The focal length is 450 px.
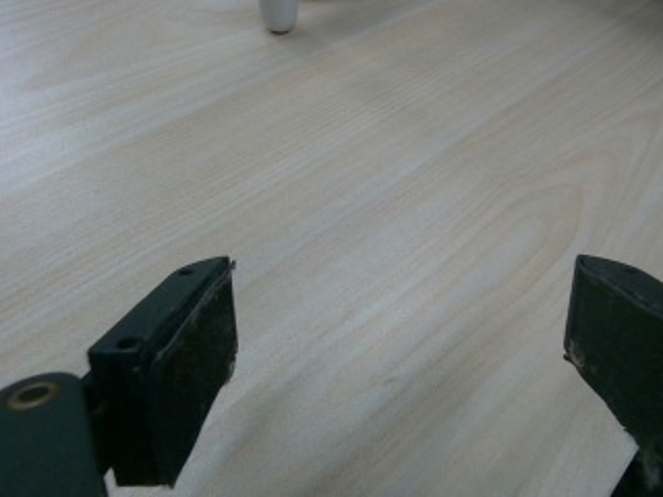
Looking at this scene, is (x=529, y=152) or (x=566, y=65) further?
(x=566, y=65)

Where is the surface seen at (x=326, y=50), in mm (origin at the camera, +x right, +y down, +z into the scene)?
(-2, -96, 218)

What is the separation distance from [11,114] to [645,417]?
0.727ft

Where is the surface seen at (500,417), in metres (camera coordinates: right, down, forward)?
(0.047, 0.047, 0.120)

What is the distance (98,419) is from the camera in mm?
65

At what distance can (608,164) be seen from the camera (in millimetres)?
180

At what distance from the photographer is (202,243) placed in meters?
0.150

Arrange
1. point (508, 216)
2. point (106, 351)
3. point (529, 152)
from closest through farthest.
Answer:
point (106, 351)
point (508, 216)
point (529, 152)

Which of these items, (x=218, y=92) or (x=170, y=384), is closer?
(x=170, y=384)

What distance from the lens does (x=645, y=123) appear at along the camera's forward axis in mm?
198

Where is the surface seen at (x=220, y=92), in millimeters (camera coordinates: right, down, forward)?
(-47, -67, 195)

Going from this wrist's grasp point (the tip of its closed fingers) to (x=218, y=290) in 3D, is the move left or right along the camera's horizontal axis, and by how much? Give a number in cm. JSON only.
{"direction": "left", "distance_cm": 4.0}

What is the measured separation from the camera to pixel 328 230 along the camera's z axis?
0.509 ft

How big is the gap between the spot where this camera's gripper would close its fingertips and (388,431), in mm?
41

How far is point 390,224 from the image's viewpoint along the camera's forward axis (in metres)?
0.158

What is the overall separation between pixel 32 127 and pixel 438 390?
17.5cm

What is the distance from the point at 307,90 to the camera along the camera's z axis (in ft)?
0.652

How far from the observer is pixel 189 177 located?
167mm

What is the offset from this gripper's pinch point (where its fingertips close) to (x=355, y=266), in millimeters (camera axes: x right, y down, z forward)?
(-11, -2, 35)

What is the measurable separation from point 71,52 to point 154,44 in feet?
0.113

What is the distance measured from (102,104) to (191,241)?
0.081 meters

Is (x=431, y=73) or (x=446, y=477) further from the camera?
(x=431, y=73)

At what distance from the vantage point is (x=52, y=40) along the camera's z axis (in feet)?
0.693

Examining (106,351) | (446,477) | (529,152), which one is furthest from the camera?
(529,152)

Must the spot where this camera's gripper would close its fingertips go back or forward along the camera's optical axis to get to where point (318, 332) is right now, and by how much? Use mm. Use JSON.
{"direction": "forward", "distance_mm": 21}

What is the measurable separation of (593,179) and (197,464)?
17.4 centimetres

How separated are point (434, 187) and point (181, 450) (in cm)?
12.7
